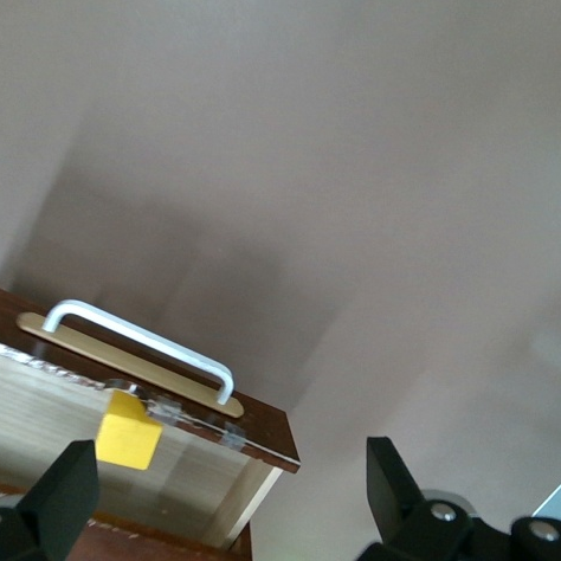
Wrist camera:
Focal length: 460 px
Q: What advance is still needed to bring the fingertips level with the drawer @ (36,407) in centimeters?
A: 25.1 cm
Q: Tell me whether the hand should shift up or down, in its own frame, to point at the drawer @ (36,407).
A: down
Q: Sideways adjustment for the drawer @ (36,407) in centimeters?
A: left 19.6 cm
